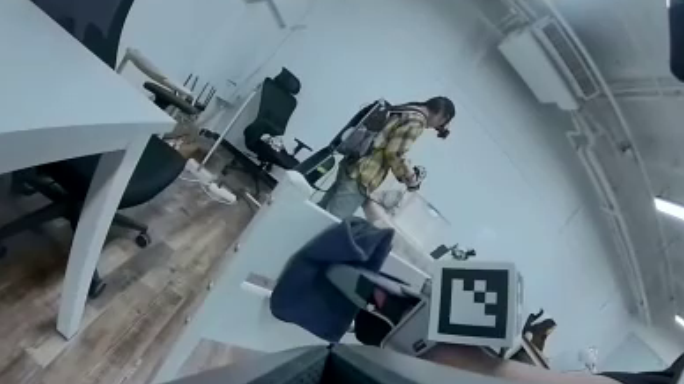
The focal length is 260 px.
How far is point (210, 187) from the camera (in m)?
1.830
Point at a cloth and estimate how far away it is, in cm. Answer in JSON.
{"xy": [302, 300], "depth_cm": 29.7}
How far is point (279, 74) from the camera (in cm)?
224.6
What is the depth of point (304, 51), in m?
2.397
